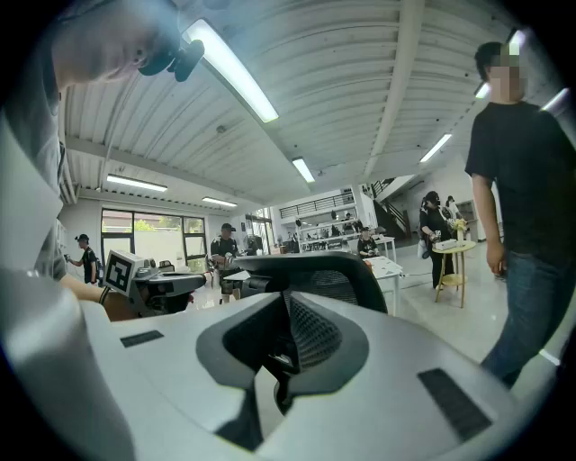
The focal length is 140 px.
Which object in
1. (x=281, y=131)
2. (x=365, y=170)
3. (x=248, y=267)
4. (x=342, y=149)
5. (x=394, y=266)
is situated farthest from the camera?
(x=365, y=170)

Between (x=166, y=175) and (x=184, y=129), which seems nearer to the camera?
(x=184, y=129)

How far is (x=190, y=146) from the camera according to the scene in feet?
5.731

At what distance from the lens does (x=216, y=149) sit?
2.035 meters

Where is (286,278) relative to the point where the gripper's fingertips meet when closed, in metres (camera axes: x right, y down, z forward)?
(0.004, 0.032, 0.107)

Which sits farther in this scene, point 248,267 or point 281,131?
point 281,131

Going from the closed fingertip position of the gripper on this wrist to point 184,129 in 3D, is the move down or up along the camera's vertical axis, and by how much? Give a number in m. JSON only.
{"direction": "up", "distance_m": 1.436}

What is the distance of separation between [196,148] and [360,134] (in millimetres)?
2980

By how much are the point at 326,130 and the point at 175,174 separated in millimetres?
2987

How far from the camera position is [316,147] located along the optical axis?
249.6cm

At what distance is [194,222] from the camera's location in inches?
182.74

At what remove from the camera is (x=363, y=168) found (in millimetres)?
3696

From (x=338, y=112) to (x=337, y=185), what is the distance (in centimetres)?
289.7

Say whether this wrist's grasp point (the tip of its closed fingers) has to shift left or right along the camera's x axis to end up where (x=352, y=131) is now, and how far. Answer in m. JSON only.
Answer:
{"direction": "right", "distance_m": 1.187}

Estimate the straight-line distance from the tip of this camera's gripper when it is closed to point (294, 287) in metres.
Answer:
0.122

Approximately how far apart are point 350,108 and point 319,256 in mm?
2403

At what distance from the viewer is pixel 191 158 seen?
80.60 inches

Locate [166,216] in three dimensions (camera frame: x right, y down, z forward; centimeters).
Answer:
(-408.9, -35.0, 361.8)

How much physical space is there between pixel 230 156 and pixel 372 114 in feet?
8.537

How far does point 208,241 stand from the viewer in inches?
193.43

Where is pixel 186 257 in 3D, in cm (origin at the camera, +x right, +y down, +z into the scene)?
(-368.1, 112.1, 417.7)

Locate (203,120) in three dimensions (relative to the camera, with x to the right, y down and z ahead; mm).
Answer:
(-1140, -1441, 1367)

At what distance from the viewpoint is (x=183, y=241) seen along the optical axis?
13.423 feet

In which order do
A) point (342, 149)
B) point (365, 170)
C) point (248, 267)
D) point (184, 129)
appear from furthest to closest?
point (365, 170) > point (342, 149) > point (184, 129) > point (248, 267)

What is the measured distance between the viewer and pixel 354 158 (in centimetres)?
309.8

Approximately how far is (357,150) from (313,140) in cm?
125.1

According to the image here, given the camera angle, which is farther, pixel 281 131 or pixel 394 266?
pixel 281 131
